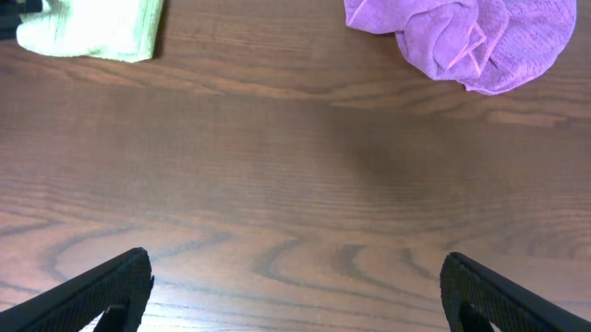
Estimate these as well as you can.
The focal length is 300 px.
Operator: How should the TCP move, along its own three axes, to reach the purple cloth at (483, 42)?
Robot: 25.5 centimetres to the right, 5.5 centimetres up and 36.3 centimetres forward
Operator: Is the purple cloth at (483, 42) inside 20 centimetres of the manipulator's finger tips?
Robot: nope
